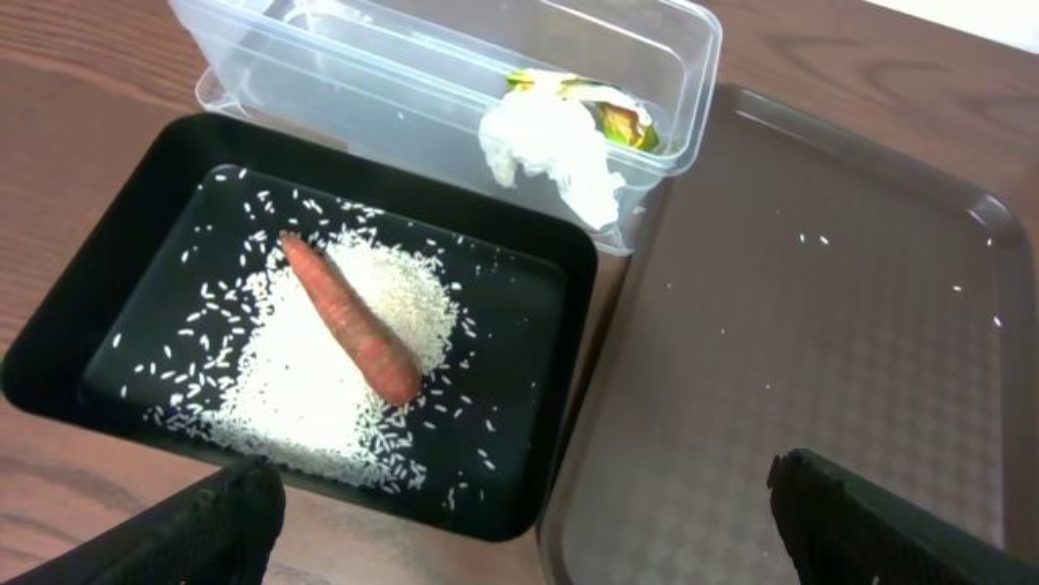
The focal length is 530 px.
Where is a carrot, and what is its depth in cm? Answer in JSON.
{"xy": [377, 350], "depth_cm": 29.1}
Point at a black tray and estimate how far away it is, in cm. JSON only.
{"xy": [124, 293], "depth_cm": 30.6}
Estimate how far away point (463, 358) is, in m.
0.326
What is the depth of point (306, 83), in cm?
32.2
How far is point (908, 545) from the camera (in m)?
0.064
